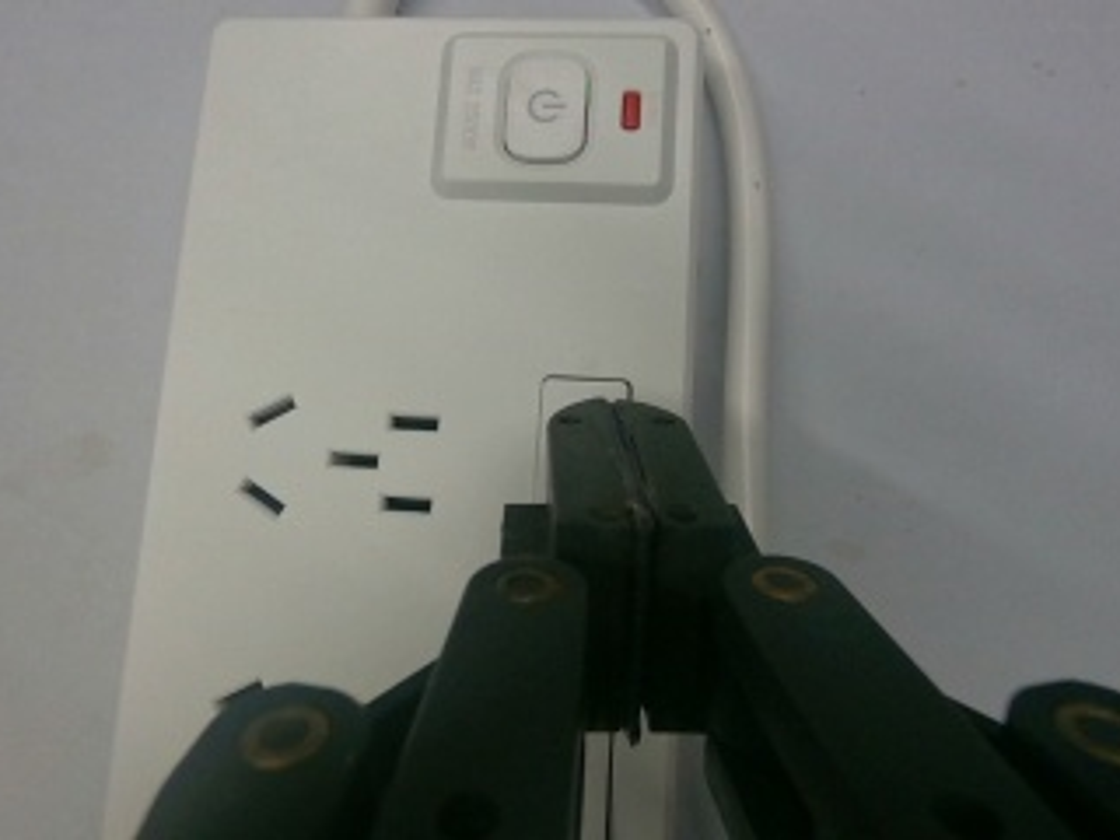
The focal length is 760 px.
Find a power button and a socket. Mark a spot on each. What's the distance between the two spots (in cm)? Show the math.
Power button: at (544, 110), depth: about 12.2 cm
Socket: at (341, 460), depth: about 11.9 cm
Gap across the image: about 6.4 cm
Depth gap = 12.2 - 11.9 = 0.3 cm
Straight-line distance = sqrt(gap across the image^2 + depth gap^2) = sqrt(6.4^2 + 0.3^2) = 6.4 cm
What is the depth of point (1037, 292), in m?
0.137
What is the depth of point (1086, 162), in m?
0.139
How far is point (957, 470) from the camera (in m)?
0.134
